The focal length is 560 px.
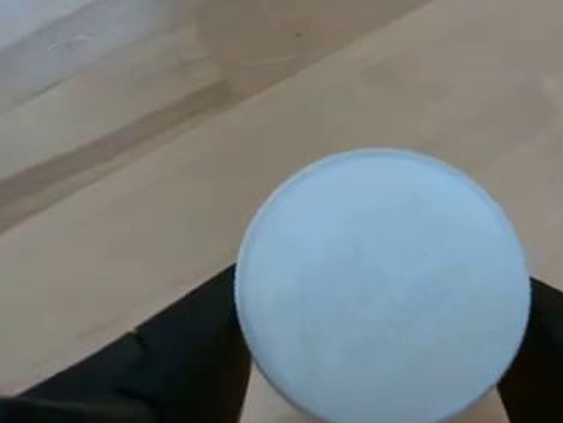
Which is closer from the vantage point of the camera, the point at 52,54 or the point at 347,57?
the point at 347,57

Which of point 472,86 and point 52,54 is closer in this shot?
point 472,86

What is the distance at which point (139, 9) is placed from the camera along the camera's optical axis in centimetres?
21.5

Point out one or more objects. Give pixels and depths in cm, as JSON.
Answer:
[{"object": "white cap", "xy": [263, 327], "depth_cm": 8.0}, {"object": "pill bottle", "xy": [381, 289], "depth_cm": 8.0}]

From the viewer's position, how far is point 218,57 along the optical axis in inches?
7.85

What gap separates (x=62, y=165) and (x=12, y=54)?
6.0 cm

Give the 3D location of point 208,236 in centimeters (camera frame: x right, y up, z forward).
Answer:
(-2.2, -0.7, 17.1)

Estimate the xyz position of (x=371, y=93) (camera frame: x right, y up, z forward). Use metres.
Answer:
(0.030, 0.039, 0.183)

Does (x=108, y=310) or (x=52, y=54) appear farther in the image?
(x=52, y=54)

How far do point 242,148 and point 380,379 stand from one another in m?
0.117

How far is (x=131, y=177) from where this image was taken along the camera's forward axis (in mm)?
184

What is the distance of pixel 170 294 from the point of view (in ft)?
0.542

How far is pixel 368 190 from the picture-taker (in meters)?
0.085

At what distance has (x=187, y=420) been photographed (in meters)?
0.068

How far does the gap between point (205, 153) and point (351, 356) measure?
4.63 inches

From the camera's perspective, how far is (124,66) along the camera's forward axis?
204mm

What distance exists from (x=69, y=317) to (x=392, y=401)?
0.119 m

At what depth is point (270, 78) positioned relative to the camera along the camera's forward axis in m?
0.192
